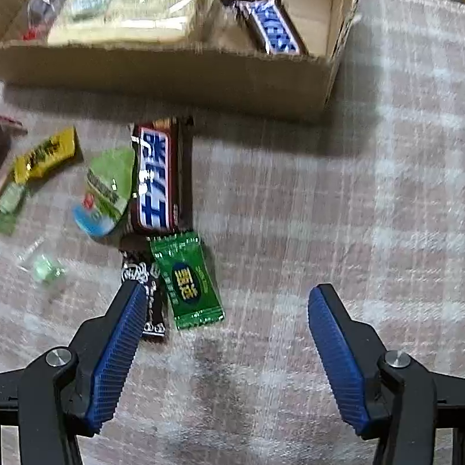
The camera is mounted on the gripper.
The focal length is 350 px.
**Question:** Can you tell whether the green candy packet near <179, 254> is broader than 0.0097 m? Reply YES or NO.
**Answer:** YES

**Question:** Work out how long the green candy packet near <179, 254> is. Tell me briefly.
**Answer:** The longest visible dimension of the green candy packet near <179, 254> is 0.048 m.

